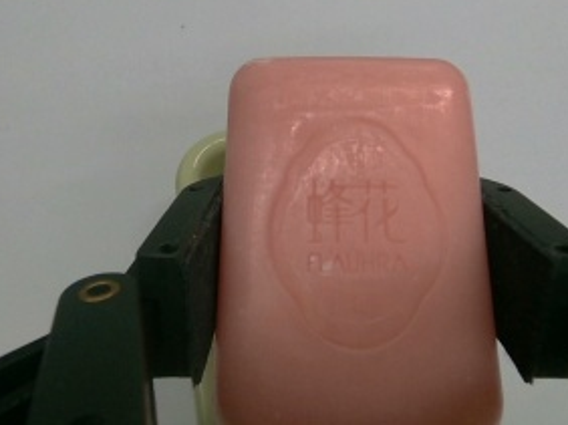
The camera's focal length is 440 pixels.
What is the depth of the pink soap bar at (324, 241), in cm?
8.3
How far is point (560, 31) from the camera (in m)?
0.24
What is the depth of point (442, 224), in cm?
8.0
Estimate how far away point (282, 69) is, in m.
0.09
